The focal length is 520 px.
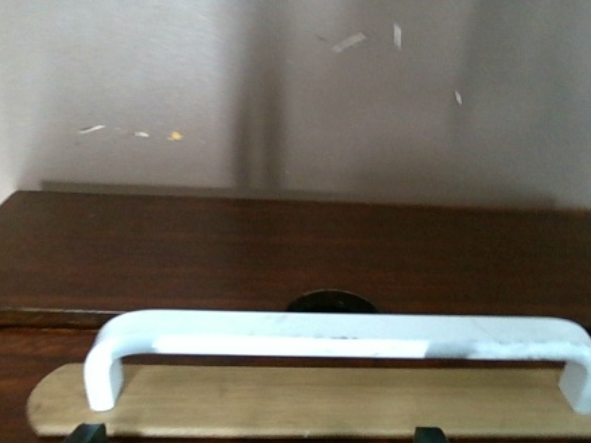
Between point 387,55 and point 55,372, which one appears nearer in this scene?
point 55,372

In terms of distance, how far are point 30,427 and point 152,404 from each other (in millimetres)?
37

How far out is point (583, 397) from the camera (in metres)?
0.17

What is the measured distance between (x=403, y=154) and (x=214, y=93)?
0.11 m

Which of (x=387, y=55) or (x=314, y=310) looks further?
(x=387, y=55)

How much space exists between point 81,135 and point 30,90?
3.2 centimetres

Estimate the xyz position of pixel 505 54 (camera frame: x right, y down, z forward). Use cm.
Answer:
(10.7, -8.5, 26.9)

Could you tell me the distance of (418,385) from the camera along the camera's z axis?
17.6cm

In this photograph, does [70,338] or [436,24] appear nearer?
[70,338]

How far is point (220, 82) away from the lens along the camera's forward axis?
0.27 metres

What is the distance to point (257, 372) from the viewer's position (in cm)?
17.9

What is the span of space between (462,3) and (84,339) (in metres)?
0.23

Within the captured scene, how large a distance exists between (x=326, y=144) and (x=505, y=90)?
0.10 metres

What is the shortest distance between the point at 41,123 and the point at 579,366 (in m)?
0.27

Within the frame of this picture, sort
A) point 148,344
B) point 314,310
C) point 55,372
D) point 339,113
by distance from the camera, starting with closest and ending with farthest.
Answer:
1. point 148,344
2. point 55,372
3. point 314,310
4. point 339,113

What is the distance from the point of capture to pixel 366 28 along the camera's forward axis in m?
0.26

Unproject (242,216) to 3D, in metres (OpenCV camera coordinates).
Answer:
(-0.028, -0.003, 0.280)

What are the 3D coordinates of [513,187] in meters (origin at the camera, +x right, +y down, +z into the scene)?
(0.128, -0.020, 0.306)

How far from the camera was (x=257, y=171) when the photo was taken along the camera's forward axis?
0.30 meters

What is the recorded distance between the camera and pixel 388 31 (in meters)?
0.26

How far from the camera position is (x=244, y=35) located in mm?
261

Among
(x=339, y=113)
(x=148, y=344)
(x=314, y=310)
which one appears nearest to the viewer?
(x=148, y=344)

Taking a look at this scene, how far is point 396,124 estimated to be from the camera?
285 millimetres
